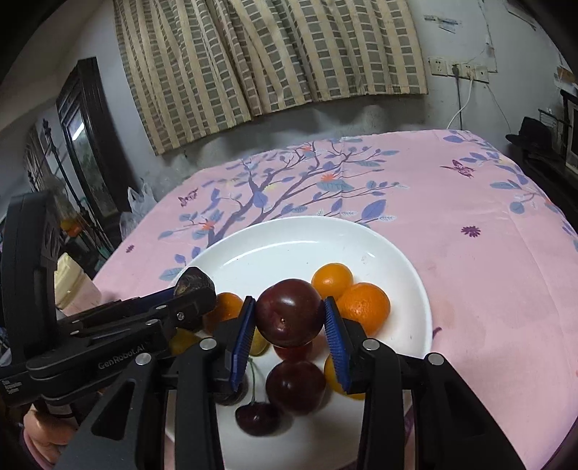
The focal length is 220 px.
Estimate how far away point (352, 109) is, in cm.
83.2
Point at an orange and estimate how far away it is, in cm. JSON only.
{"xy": [364, 302], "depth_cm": 13.7}
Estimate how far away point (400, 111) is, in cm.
77.6
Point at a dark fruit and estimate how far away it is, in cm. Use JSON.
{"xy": [289, 310], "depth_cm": 10.7}
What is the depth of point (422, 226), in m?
0.24
